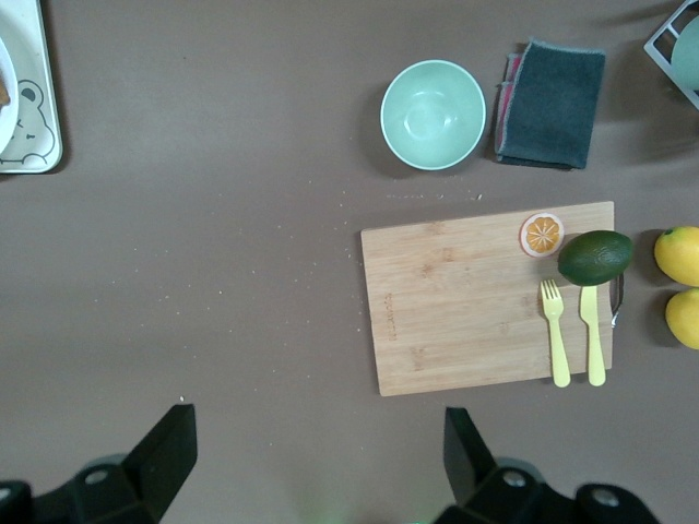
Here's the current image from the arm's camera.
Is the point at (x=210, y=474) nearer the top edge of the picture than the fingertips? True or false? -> False
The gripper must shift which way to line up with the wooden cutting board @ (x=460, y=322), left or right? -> Right
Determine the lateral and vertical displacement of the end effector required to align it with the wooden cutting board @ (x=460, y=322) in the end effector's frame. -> Right 16.1 centimeters, down 6.6 centimeters
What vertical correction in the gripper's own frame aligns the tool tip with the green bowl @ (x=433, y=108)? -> Up 20.6 centimeters
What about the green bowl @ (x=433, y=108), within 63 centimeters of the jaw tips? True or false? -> True
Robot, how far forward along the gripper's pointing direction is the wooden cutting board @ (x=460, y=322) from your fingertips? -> 40.0 centimeters
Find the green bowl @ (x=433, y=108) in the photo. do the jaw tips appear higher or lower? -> Lower
